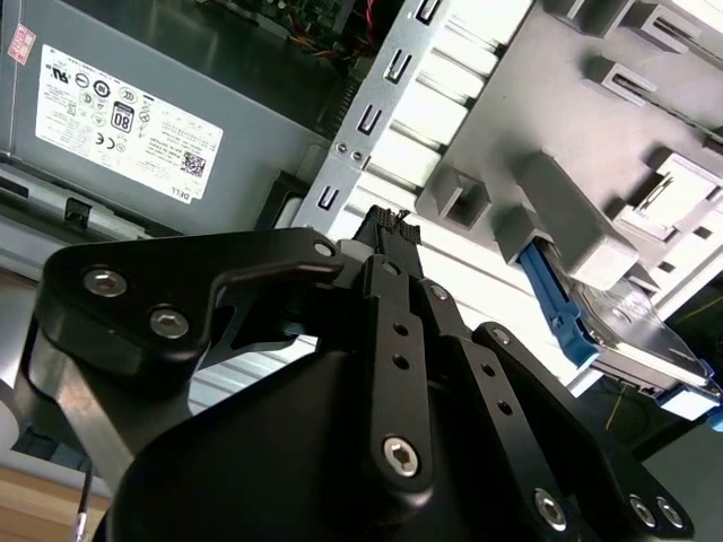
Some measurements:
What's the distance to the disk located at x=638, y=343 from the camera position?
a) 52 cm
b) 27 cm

b

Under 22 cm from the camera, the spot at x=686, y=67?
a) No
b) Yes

a

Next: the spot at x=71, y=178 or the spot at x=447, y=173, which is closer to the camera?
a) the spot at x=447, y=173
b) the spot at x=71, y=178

b

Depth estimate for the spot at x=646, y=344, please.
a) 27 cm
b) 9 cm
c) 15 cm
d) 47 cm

a

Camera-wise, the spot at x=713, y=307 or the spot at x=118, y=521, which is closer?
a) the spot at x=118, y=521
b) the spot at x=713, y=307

a

